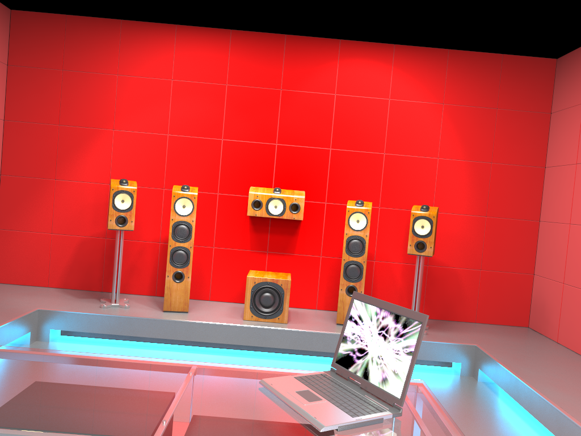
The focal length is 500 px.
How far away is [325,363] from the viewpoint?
13.0ft

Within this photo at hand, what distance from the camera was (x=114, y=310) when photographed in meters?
4.03

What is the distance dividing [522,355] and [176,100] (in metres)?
3.58

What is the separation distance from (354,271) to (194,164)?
5.75ft

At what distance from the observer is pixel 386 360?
148cm

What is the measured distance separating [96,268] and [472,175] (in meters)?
3.59

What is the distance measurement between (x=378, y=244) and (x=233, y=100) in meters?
1.89

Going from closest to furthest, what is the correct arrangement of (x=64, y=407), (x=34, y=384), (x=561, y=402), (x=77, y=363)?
(x=64, y=407) → (x=34, y=384) → (x=77, y=363) → (x=561, y=402)

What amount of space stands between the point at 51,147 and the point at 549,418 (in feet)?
14.5

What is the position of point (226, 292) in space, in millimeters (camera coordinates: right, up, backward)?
(-599, -689, -4682)

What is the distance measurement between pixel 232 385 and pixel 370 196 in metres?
3.34

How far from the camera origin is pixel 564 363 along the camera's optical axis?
143 inches

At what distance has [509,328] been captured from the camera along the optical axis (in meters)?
4.62

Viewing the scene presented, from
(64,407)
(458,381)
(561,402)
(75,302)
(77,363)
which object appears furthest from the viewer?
(75,302)

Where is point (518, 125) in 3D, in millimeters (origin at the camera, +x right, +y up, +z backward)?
(2102, 851, -4644)

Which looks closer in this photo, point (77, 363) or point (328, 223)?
point (77, 363)

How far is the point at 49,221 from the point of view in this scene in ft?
15.2

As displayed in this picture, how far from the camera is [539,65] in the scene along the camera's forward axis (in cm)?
462

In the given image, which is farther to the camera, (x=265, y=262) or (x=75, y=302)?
(x=265, y=262)

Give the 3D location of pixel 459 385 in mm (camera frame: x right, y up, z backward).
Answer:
(1247, -1234, -3704)

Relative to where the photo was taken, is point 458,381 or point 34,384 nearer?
point 34,384

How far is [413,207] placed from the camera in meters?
4.20

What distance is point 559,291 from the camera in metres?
4.25
